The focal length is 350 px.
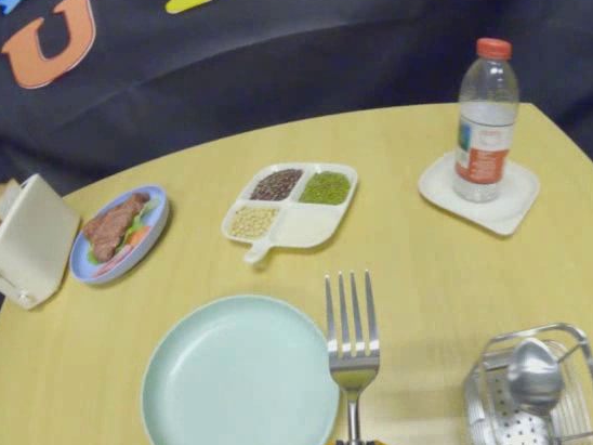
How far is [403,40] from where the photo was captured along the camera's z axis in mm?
646

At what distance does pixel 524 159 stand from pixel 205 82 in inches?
26.70

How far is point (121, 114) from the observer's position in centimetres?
76.9

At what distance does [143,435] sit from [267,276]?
0.807 ft

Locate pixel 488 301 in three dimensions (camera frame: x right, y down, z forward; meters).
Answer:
(0.181, 0.081, 0.287)

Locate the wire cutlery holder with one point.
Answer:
(583, 418)

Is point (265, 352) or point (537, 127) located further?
point (537, 127)

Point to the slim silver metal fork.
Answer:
(351, 336)

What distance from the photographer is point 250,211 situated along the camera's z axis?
1.522ft

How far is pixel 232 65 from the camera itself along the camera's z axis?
0.707 metres

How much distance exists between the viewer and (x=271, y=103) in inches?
30.49

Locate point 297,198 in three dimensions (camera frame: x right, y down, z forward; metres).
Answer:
(0.000, -0.037, 0.465)

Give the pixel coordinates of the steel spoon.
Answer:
(536,379)

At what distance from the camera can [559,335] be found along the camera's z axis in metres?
0.235

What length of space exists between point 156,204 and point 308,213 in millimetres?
276

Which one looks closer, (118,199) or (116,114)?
(118,199)

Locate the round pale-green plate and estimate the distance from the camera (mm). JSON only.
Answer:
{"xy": [238, 390], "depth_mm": 279}

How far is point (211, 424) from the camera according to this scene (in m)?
0.258

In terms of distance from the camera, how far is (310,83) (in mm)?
738

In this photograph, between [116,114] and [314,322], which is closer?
[314,322]

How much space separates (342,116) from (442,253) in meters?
0.429
